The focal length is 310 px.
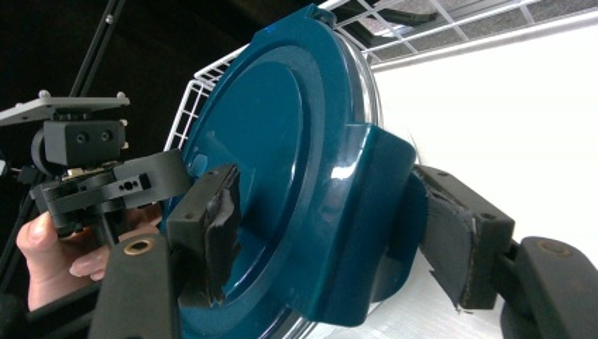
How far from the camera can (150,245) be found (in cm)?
6.2

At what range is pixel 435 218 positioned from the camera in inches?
3.08

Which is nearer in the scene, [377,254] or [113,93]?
[377,254]

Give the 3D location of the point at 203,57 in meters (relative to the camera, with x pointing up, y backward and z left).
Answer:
(0.447, -1.222, 0.378)

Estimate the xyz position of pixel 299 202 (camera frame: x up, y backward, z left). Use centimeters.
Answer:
(-0.8, -7.4, 0.0)

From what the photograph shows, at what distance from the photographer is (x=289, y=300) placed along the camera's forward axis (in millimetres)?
63

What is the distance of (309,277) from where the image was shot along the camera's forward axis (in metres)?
0.060

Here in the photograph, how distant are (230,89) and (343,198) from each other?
0.111 metres

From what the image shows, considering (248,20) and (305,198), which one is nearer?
(305,198)

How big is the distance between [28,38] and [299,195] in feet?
3.908

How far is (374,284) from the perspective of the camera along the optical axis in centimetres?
6.4

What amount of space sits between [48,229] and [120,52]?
1016 mm

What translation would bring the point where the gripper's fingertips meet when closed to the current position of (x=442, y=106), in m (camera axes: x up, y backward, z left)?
(0.037, -0.035, -0.060)

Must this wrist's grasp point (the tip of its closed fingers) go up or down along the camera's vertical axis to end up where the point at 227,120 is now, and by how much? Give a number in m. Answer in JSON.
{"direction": "up", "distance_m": 0.028}

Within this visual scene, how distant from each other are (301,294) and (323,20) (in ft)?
0.279

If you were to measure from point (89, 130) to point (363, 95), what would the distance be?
0.745 ft

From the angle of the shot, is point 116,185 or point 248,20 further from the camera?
point 248,20

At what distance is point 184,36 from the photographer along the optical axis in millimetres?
1159

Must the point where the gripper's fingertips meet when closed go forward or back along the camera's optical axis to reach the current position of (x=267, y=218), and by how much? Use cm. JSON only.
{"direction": "back", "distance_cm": 3.1}

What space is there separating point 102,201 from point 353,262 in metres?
0.155

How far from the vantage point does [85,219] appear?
179 millimetres

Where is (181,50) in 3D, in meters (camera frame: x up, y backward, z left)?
(0.450, -1.155, 0.443)

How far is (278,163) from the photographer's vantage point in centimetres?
8.3

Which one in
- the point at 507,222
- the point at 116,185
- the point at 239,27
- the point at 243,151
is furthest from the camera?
the point at 239,27

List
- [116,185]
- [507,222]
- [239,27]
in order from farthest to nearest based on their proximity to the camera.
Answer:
[239,27] → [116,185] → [507,222]

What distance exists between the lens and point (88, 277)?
0.230 metres

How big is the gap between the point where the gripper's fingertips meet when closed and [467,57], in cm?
9.5
